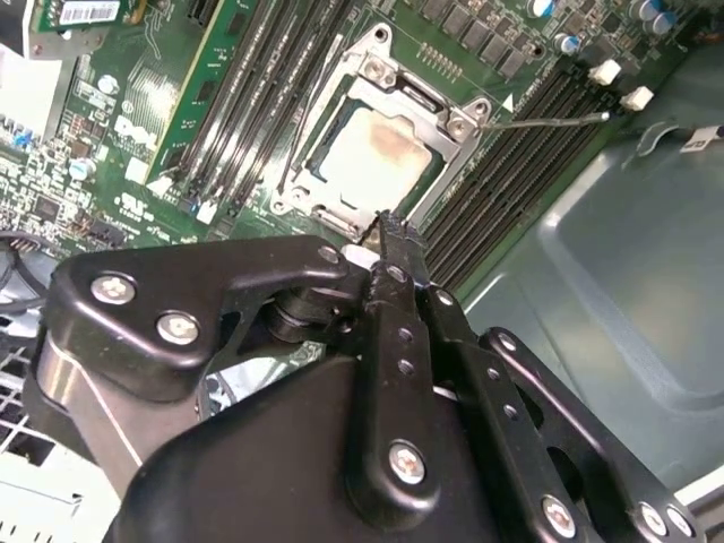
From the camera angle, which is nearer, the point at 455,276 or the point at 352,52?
the point at 352,52

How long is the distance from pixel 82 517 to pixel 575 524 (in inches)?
10.51

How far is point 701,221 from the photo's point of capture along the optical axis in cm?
15.8

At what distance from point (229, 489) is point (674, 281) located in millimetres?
164

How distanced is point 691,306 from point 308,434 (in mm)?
142

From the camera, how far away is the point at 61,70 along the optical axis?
0.188m

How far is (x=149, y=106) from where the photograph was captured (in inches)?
8.09

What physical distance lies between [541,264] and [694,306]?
0.080m

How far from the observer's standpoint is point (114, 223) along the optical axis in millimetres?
237

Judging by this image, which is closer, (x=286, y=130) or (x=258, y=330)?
(x=258, y=330)

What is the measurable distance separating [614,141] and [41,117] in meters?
0.266

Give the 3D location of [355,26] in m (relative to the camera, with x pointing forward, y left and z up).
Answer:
(0.188, 0.002, 0.103)

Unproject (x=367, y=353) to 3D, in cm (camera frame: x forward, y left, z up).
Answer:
(8.5, -0.1, -1.6)

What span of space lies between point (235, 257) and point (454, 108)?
0.480 feet

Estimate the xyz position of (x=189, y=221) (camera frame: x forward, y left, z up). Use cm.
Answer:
(23.6, 9.0, 2.5)

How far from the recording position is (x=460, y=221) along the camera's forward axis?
0.235 metres

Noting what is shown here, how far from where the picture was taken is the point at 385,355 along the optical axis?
8.3cm

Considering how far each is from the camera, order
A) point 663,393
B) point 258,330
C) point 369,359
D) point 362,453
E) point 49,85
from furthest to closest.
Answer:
point 49,85, point 663,393, point 258,330, point 369,359, point 362,453

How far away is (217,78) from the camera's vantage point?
0.190 metres

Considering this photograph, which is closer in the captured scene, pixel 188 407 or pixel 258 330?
pixel 188 407

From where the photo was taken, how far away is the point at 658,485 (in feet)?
0.296

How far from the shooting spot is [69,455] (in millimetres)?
236

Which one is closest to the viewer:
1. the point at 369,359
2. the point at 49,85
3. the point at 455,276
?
the point at 369,359
